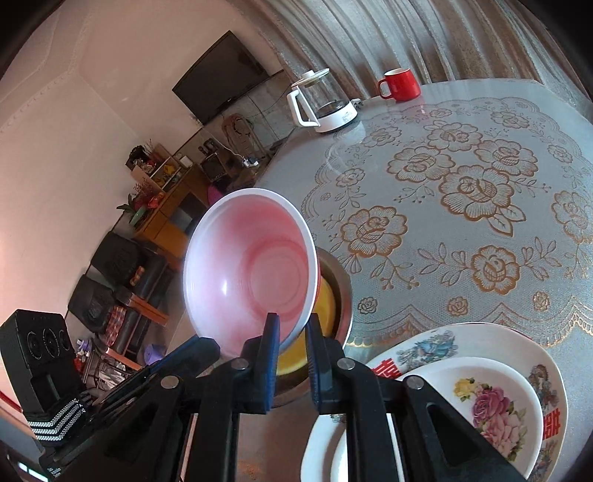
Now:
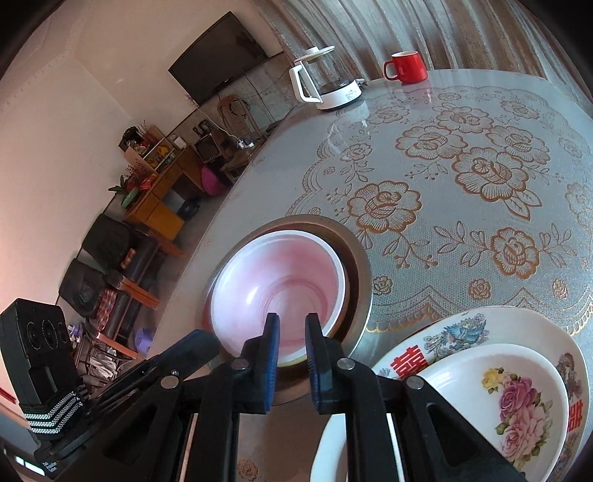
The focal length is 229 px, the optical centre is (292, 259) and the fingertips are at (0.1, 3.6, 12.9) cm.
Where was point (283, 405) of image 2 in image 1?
[282, 407]
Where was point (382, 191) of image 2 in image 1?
[372, 217]
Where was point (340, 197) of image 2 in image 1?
[334, 223]
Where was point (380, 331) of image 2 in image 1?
[365, 346]
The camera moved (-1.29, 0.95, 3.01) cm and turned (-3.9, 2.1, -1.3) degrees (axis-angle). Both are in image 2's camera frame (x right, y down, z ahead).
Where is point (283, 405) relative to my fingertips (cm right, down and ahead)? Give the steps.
Same point in image 1: (282, 407)
Lens distortion: too large to triangulate
Depth by eye ≈ 16.2 cm
Right of the camera ≈ -0.7 cm
Down from the camera ≈ 12.2 cm
From the fingertips = (right, down, depth) − fingertips = (-0.7, 12.2, 16.2) − (0.1, 3.6, 12.9) = (-0.8, 8.6, 3.3) cm
Is that point where the fingertips would close? no
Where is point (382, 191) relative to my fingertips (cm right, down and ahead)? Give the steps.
Same point in image 1: (372, 217)
Lens distortion: too large to triangulate
Depth by eye ≈ 25.4 cm
Right of the camera ≈ 11.0 cm
Down from the camera ≈ -8.3 cm
From the fingertips = (right, down, depth) − fingertips = (11.0, -8.3, 25.4) − (0.1, 3.6, 12.9) = (10.9, -11.9, 12.5) cm
Is that point where the fingertips would close? no
